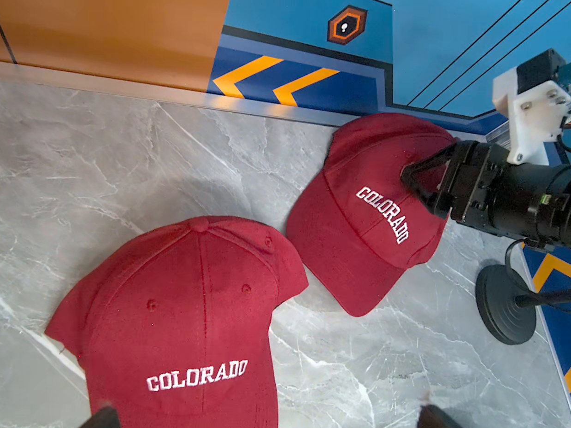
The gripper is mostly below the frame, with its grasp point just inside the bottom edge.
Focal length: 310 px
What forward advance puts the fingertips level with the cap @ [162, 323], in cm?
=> 10.8 centimeters
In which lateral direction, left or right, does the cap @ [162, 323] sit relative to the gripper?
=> Left
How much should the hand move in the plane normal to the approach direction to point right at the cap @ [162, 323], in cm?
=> Left by 7.5 centimeters, down by 5.3 centimeters
